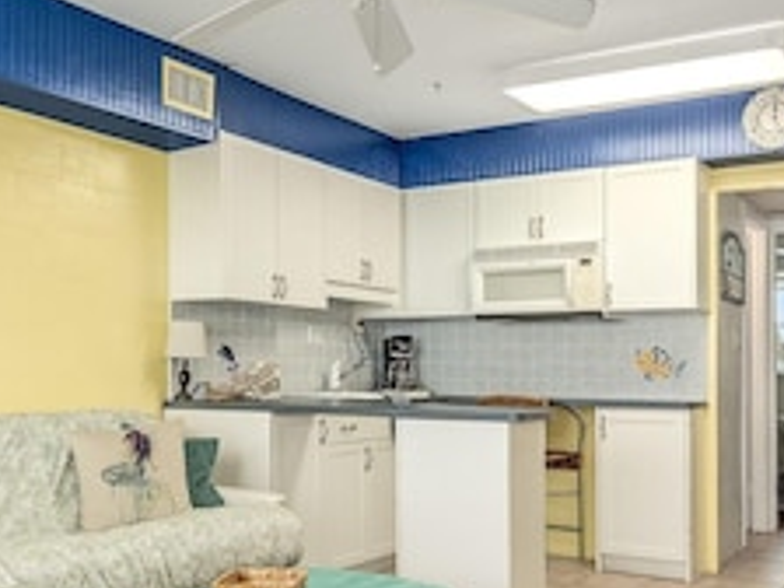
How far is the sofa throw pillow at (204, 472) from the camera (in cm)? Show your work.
Edges: (201, 436), (206, 508)
Real size ≈ 31.9 cm
Size in pixels = √((206 - 201)² + (508 - 436)²) = 72 px
Focal length ≈ 950 px
Distance from the camera = focal length × real size / size in pixels = 950 × 31.9 / 72 = 420.9 cm
